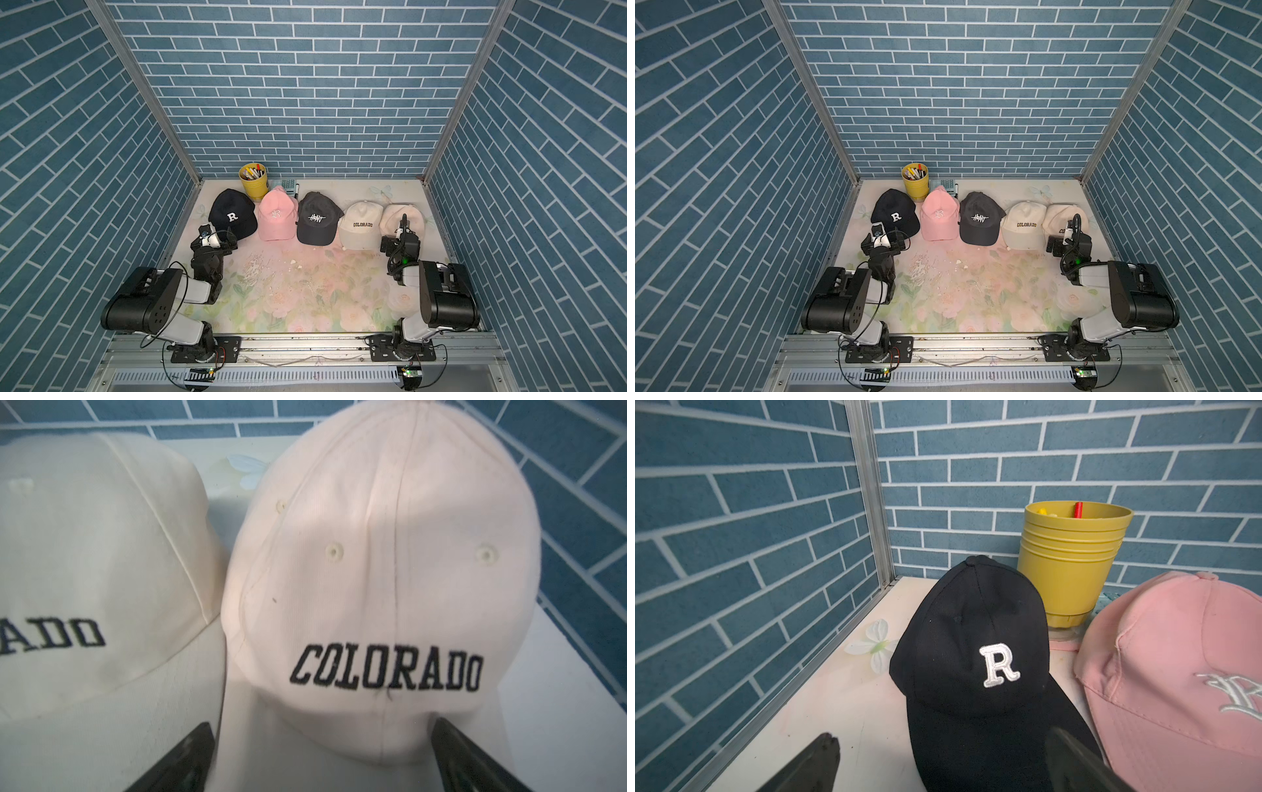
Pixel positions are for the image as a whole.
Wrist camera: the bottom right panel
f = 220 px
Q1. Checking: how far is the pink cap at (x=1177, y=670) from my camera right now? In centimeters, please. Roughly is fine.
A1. Depth: 19 cm.

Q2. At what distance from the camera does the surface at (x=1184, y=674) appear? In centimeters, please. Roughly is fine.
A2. It's roughly 19 cm from the lens.

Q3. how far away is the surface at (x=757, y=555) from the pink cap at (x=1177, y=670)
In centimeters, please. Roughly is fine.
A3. Looks like 47 cm.

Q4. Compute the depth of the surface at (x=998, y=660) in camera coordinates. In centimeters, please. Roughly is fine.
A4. 21 cm.

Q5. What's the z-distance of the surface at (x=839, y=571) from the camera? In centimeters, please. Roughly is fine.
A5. Somewhere near 43 cm.

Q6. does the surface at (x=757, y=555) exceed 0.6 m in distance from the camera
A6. no

